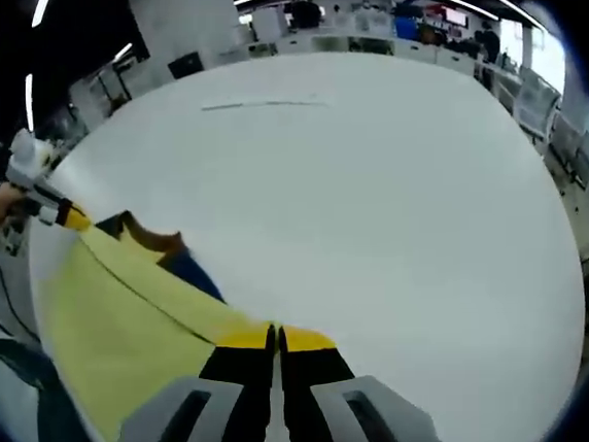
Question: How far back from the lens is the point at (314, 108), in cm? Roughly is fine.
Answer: Depth: 32cm.

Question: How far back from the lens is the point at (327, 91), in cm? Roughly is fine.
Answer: Depth: 36cm.

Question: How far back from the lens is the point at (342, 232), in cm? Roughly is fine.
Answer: Depth: 17cm.

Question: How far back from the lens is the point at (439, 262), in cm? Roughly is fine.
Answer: Depth: 14cm.

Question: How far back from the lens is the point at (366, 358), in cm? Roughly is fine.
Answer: Depth: 11cm.

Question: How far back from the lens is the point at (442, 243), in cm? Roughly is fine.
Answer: Depth: 14cm.

